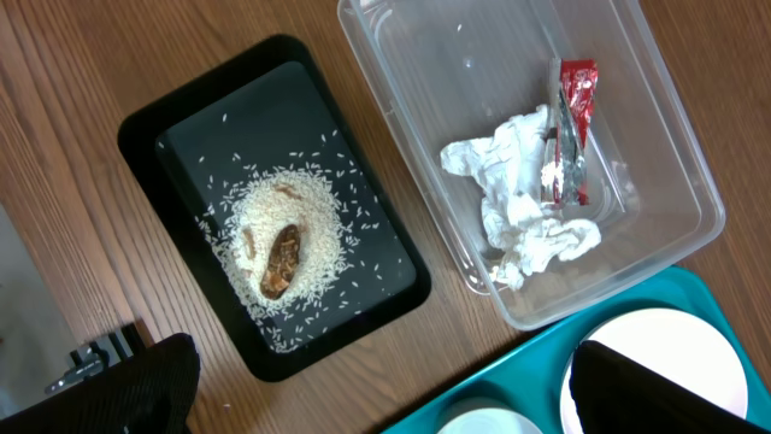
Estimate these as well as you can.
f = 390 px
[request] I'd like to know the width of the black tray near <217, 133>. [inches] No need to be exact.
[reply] 8 inches.
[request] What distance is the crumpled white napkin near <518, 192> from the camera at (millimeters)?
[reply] 340 millimeters.
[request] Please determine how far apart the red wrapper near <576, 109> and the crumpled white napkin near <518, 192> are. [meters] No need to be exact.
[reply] 0.09 meters.
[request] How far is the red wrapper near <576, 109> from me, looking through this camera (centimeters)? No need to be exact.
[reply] 34 centimeters.
